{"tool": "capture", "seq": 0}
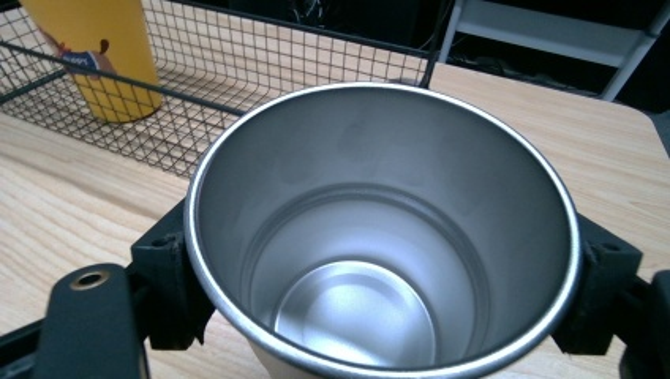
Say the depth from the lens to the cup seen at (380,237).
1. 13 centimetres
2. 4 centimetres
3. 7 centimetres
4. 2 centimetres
1
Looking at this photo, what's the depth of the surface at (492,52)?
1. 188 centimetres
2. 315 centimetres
1
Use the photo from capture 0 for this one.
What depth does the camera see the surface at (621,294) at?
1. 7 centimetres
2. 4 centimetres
1
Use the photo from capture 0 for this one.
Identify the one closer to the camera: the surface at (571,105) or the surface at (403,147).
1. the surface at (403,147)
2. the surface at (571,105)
1
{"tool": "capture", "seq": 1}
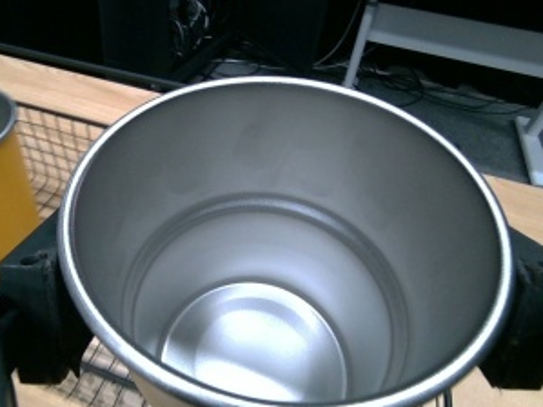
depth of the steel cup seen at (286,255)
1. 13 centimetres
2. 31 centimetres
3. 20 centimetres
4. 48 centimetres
1
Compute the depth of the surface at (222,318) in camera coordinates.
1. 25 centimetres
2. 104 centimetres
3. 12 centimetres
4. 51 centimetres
3
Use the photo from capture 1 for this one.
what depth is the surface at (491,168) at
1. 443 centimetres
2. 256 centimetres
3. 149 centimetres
3
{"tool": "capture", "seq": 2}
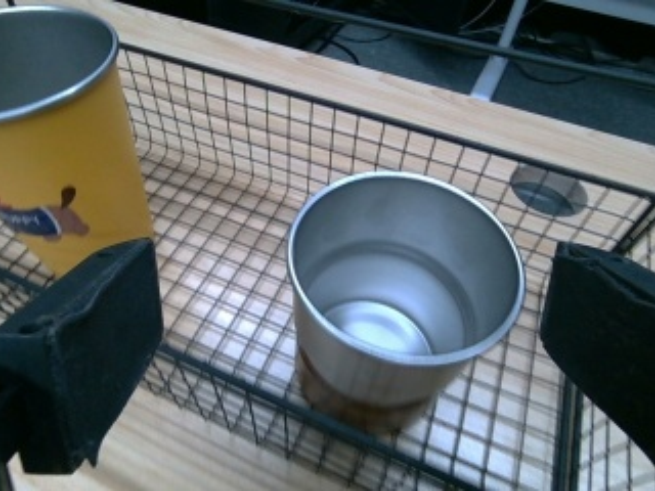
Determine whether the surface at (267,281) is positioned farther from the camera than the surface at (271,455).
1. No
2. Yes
2
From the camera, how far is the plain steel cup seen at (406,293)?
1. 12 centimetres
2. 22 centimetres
2
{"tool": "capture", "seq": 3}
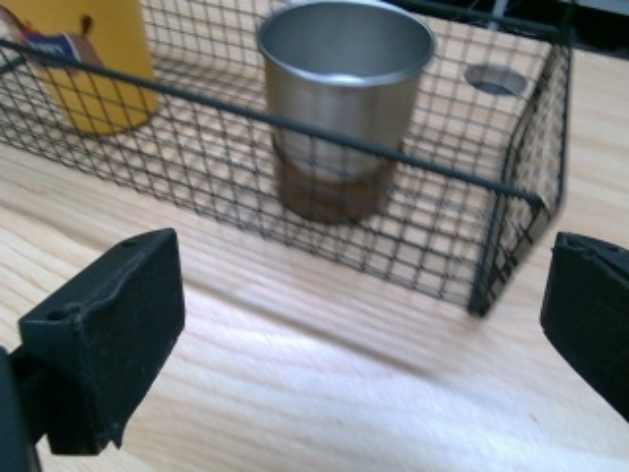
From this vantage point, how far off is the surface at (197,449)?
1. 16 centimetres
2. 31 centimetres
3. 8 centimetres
1
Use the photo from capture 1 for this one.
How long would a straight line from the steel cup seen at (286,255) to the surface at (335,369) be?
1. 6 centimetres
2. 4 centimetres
2
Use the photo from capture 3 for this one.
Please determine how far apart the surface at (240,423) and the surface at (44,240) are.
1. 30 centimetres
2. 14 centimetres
2
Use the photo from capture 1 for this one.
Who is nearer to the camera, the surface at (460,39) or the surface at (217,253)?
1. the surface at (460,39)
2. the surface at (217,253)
2
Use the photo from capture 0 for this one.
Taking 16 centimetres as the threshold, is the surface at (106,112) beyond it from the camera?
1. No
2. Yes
2
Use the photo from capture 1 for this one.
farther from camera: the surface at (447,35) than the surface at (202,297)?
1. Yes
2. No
1
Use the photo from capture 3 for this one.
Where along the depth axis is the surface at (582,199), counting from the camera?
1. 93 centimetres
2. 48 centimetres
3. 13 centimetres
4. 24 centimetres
4
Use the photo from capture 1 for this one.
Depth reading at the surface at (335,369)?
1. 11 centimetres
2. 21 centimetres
1
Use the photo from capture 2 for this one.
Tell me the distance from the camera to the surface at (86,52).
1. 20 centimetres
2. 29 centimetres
1
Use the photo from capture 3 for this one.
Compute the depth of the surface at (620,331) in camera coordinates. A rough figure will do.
7 centimetres.
